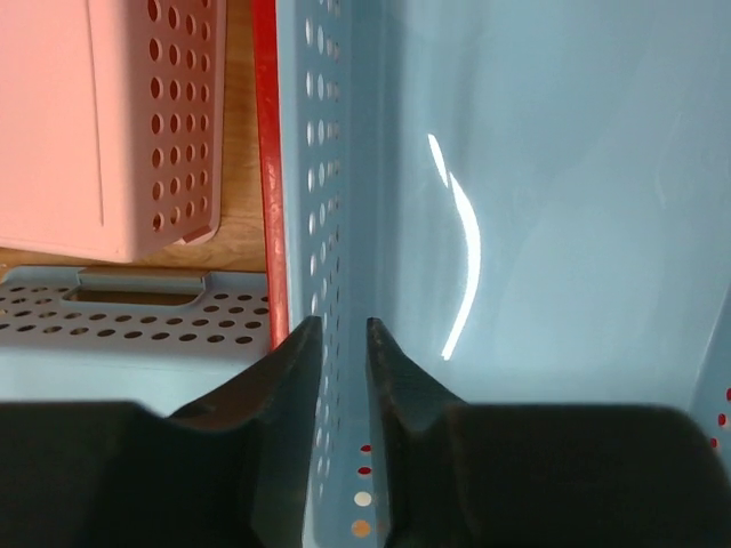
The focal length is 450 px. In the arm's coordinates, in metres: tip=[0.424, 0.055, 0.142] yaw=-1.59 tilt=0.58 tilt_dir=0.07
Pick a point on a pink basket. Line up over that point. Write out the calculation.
Pink basket: at (112, 86)
Going straight down, the gripper lands at: (363, 246)
Offset right in the image ≈ -0.092 m
Offset up in the image ≈ 0.081 m
Image right, in the arm's axes = (cos(yaw), sin(yaw)) = (cos(-1.59), sin(-1.59)) = (-0.019, -1.000)
Image up, in the arm's axes = (-sin(yaw), cos(yaw)) = (1.000, -0.019)
Move = offset right × image right + offset up × image up = -0.092 × (-0.019, -1.000) + 0.081 × (1.000, -0.019) = (0.083, 0.090) m
New position = tip + move = (0.424, 0.055) + (0.083, 0.090) = (0.507, 0.145) m
Distance to move = √(0.083² + 0.090²) = 0.122 m
Already lined up (within 0.02 m)? 0.122 ≥ 0.02, so no
